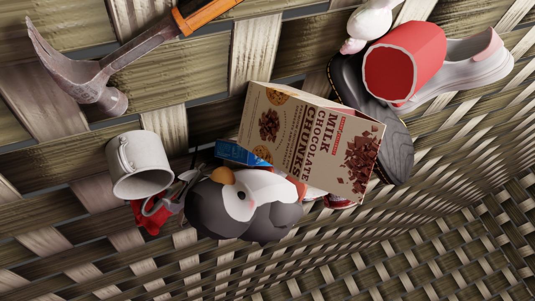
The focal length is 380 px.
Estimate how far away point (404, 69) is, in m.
0.508
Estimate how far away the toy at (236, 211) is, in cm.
59.4
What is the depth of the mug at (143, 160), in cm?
52.9
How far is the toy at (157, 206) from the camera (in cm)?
69.0
